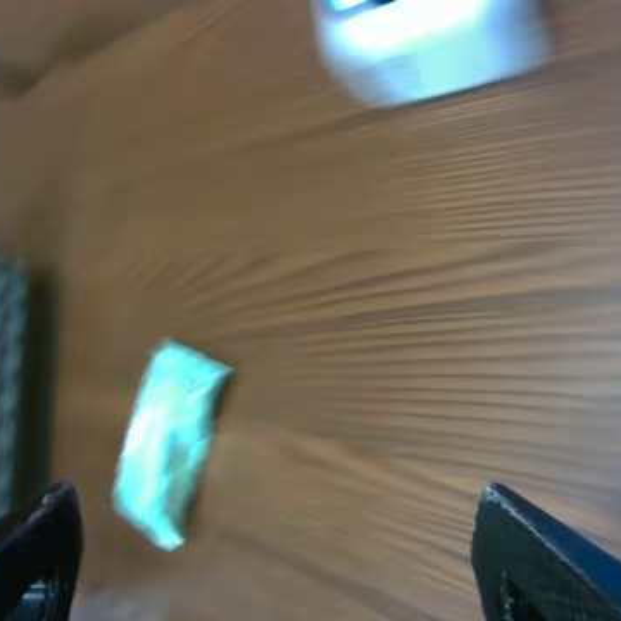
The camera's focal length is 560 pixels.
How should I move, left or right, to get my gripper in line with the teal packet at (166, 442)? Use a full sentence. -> To bring the tool in line with the teal packet at (166, 442), nudge it left.
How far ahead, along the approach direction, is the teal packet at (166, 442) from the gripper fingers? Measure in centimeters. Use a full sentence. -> For the fingertips to be even with the teal packet at (166, 442), the arm must advance 25.4 cm.
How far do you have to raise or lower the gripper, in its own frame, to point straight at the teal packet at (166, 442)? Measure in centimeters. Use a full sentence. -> In the gripper's own frame, the vertical correction needed to align with the teal packet at (166, 442) is 18.4 cm down.
